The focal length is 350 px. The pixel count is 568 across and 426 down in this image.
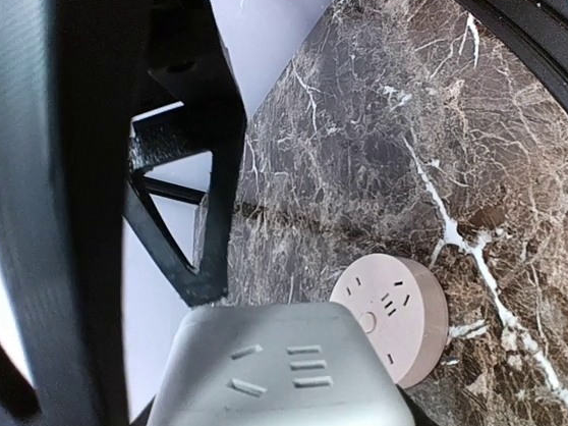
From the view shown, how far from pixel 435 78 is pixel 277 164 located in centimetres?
27.3

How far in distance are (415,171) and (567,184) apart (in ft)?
0.415

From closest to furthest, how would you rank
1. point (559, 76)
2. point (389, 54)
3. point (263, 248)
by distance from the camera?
point (559, 76) → point (389, 54) → point (263, 248)

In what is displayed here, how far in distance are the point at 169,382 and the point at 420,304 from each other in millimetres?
172

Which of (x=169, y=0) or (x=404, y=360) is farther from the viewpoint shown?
(x=404, y=360)

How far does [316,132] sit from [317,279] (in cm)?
18.0

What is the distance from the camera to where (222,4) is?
525 mm

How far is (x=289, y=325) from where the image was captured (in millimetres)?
89

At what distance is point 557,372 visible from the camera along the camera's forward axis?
0.133 m

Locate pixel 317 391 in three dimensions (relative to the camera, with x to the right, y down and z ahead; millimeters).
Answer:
(7, 37, 65)

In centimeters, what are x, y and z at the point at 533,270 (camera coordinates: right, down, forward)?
(14.4, 3.2, 16.4)

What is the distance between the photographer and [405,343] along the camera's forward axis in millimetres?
201

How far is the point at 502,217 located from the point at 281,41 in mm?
535

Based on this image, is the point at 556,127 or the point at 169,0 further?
the point at 556,127

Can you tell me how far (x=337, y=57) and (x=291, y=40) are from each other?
0.226 m

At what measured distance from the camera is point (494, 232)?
19.4 centimetres

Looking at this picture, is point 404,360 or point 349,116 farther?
point 349,116

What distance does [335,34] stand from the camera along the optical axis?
43.3cm

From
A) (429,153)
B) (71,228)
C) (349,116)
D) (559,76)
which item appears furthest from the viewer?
(349,116)

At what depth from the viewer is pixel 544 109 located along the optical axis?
17.3 cm

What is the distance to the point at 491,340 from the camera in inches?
6.93

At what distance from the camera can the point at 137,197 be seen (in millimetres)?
131

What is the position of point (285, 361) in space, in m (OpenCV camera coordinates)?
(0.000, 0.034, 0.075)
